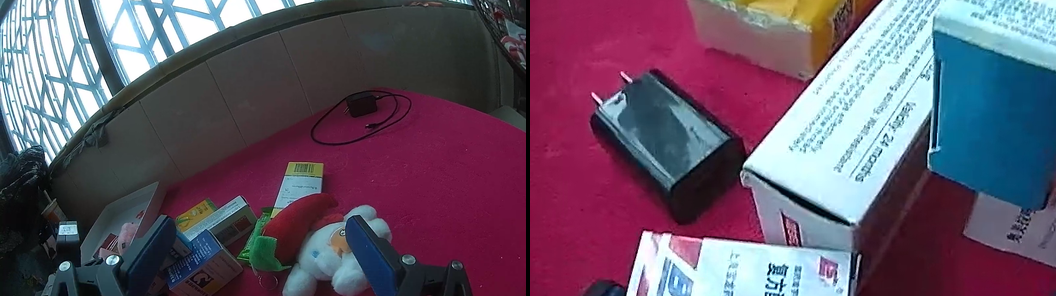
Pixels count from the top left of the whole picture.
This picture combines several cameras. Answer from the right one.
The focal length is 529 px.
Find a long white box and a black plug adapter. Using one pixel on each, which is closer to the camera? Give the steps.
Long white box: pixel (887, 81), depth ≈ 12.4 cm
Black plug adapter: pixel (666, 145), depth ≈ 14.4 cm
Compare the depths: 12.4 < 14.4
Closer to the camera: long white box
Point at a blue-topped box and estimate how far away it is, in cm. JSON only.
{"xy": [1033, 46], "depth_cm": 6.8}
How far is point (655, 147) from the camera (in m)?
0.144
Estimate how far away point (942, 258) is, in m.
0.143
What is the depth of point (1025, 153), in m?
0.082
